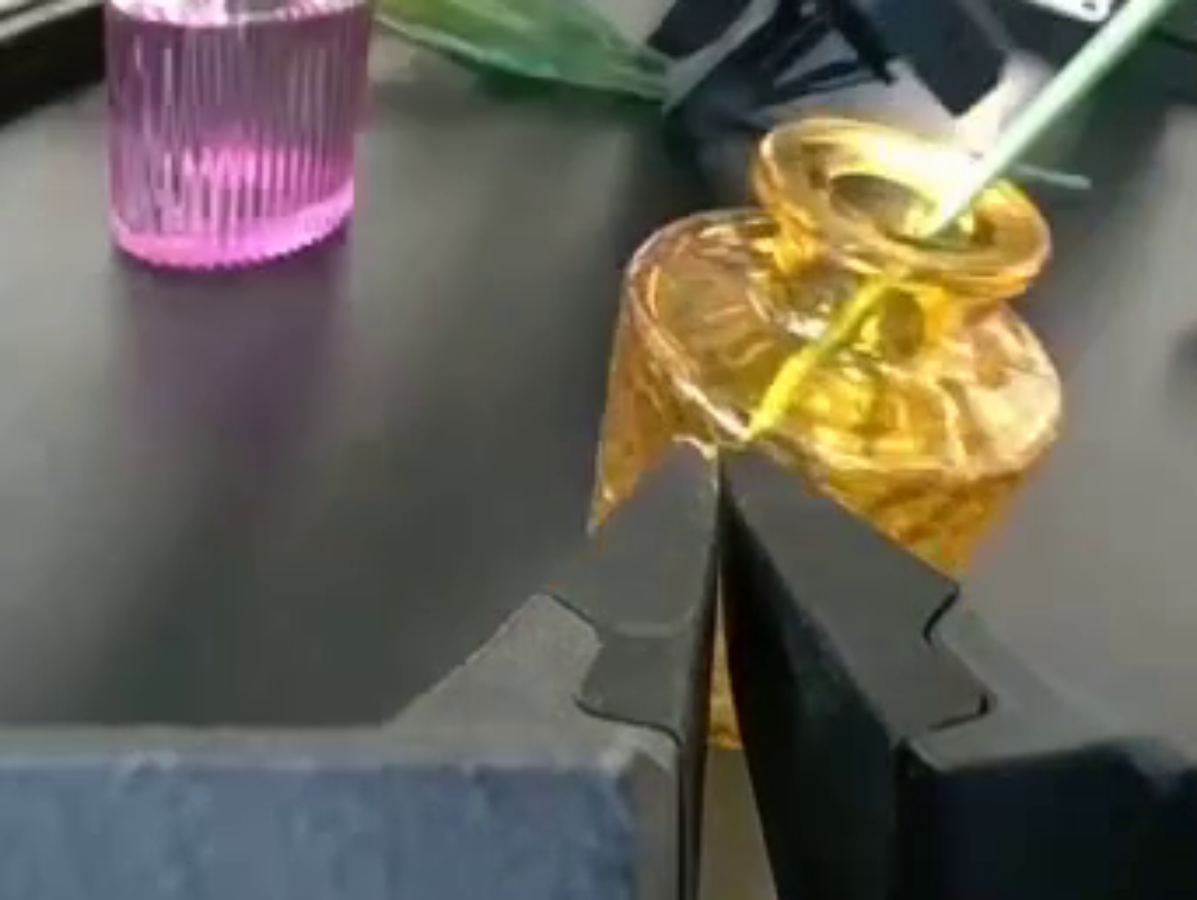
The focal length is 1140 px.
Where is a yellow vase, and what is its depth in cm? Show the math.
Pixel: (911, 432)
Opposite edges: (625, 303), (1054, 372)
Apparent span = √((1054 − 625)² + (372 − 303)²) = 435 px
Physical span ≈ 6.8 cm
Distance = focal length × physical span ÷ apparent span = 1140 × 6.8 ÷ 435 = 17.8 cm
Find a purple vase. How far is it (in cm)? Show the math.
Pixel: (236, 22)
Opposite edges: (110, 96), (362, 96)
Apparent span = 362 − 110 = 252 px
Physical span ≈ 6.0 cm
Distance = focal length × physical span ÷ apparent span = 1140 × 6.0 ÷ 252 = 27.1 cm
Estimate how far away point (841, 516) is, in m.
0.09
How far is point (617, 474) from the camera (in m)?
0.19
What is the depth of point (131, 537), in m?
0.21
